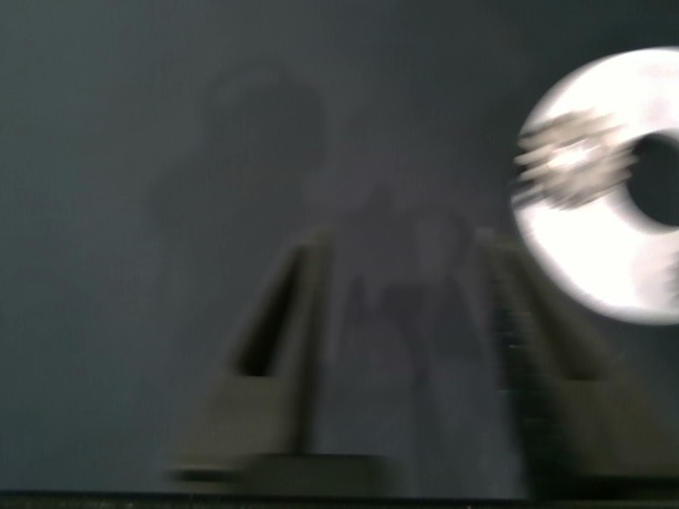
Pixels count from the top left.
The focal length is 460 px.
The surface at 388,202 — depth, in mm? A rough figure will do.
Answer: ~236 millimeters
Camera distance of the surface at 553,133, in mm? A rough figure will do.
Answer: ~223 millimeters
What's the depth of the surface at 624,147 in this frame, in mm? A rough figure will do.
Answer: ~223 millimeters
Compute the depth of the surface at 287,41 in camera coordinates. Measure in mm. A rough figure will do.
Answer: ~247 millimeters
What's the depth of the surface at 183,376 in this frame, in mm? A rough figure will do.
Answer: ~243 millimeters
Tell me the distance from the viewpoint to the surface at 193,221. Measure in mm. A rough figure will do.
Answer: ~247 millimeters
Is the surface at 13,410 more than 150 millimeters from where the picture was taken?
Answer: Yes
